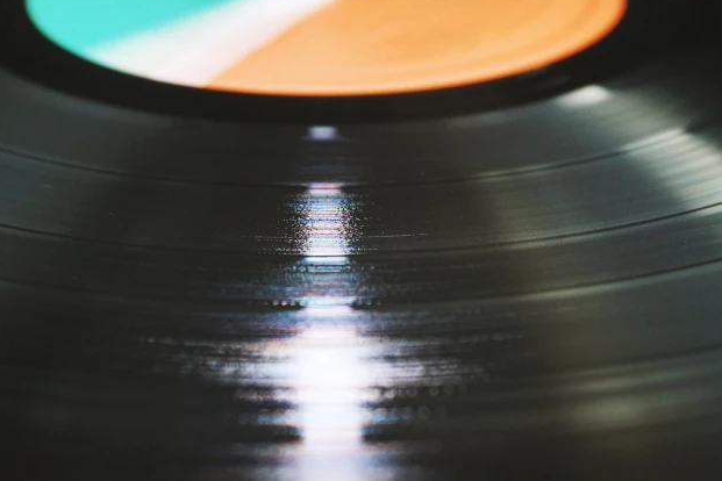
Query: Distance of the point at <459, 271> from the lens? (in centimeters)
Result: Estimated at 19.7 cm.
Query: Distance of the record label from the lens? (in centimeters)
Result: Estimated at 26.4 cm.
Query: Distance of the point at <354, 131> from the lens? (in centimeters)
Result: Estimated at 22.3 cm.
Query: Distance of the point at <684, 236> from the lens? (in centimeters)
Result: Estimated at 20.1 cm.
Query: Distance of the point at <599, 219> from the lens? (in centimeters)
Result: Estimated at 20.4 cm.
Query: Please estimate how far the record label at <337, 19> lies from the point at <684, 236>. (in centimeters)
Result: About 8.1 cm apart.
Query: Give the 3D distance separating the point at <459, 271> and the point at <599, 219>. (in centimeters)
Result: I get 2.1 cm.
